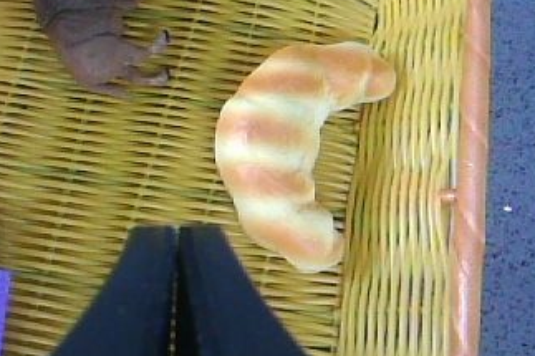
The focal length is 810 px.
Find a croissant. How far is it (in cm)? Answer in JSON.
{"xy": [267, 143], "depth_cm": 36.5}
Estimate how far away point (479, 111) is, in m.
0.354
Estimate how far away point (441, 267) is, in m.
0.339
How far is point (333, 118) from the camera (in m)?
0.406
